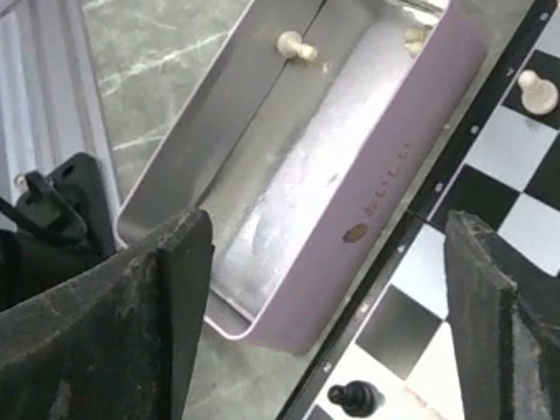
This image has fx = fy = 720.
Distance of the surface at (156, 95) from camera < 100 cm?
yes

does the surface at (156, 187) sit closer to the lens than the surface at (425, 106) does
no

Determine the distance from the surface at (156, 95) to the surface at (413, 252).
23.4 cm

